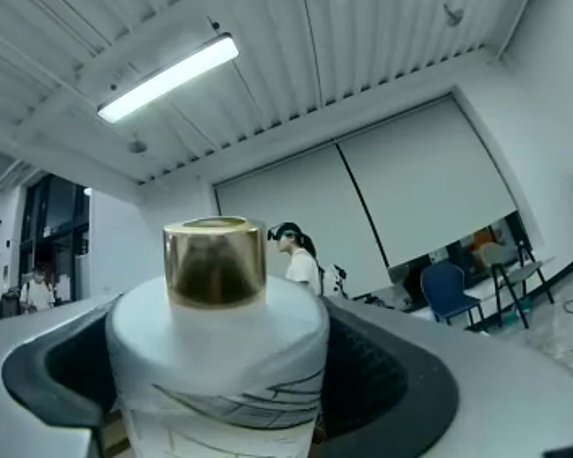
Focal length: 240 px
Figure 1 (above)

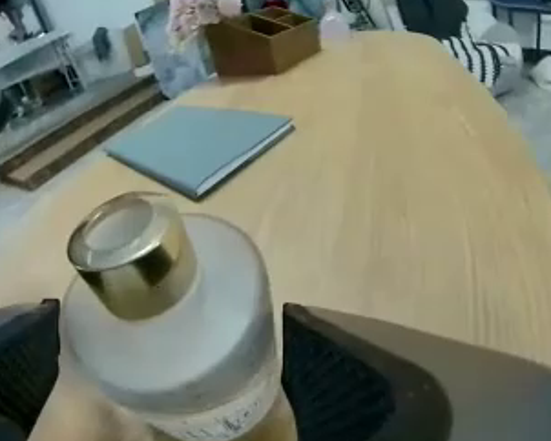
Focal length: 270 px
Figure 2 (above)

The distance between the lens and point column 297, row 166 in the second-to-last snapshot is 3.23m.
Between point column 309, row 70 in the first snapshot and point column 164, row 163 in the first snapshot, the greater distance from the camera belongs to point column 164, row 163 in the first snapshot.
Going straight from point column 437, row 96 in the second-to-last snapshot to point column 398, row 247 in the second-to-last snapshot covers 2.08m.
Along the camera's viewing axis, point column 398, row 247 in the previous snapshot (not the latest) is 2.87m out.
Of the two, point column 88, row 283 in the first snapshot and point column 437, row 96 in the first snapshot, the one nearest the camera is point column 437, row 96 in the first snapshot.
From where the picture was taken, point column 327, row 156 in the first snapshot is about 3.18m away.
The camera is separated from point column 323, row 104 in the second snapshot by 0.35m.
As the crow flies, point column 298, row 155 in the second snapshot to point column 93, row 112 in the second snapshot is 2.37m.
